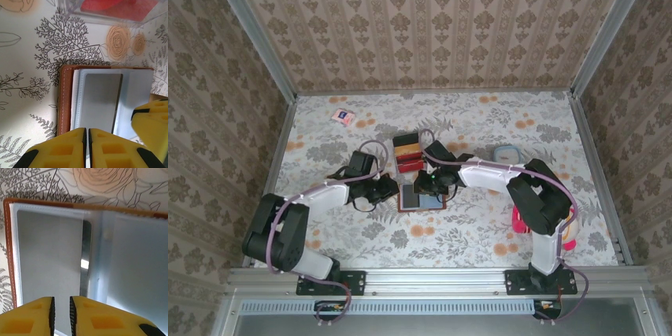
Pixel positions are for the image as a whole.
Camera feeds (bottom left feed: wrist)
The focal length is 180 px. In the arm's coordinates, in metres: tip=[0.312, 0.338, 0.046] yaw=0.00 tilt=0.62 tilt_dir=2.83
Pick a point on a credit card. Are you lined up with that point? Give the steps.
Credit card: pixel (86, 243)
Spot straight below the gripper: (82, 285)
Offset right in the picture ≈ 0.002 m
Offset up in the picture ≈ 0.027 m
Picture right, in the arm's axes = (cos(yaw), sin(yaw)) = (cos(0.00), sin(0.00)) = (1.000, 0.000)
Picture up, in the arm's axes = (-sin(yaw), cos(yaw)) = (0.000, 1.000)
Move = offset right · picture right + offset up · picture up = 0.002 · (1.000, 0.000) + 0.027 · (0.000, 1.000) = (0.002, 0.027) m
Target = tip + move = (0.312, 0.338) + (0.002, 0.027) = (0.314, 0.365) m
Length of the move = √(0.002² + 0.027²) = 0.027 m
Lined up (within 0.02 m)? 0.027 ≥ 0.02, so no
